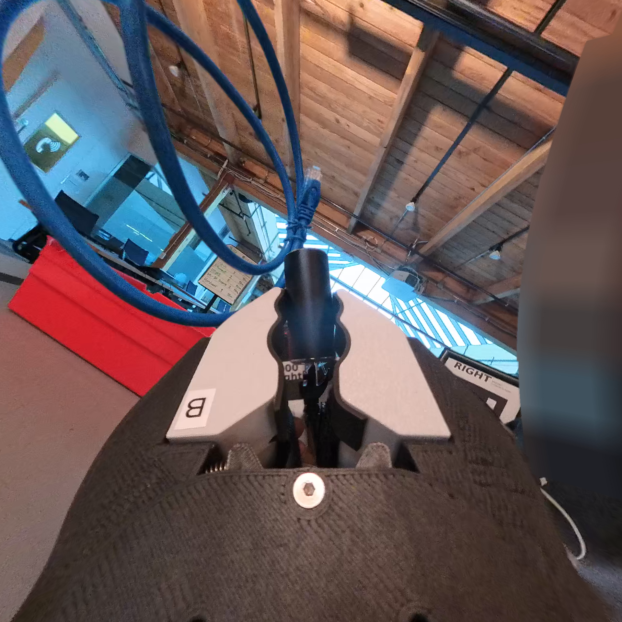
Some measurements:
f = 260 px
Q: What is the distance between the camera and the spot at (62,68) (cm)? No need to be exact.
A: 350 cm.
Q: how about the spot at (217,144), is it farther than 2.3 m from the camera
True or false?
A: True.
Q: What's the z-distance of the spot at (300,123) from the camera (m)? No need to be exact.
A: 3.44 m.
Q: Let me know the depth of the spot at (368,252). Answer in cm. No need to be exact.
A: 465 cm.
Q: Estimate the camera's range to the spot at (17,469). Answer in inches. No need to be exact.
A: 6 in.
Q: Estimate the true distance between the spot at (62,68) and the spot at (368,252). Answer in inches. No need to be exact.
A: 198 in.
